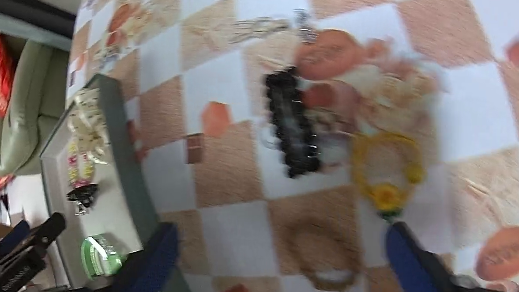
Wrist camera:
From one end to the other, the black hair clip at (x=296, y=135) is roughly 77 mm.
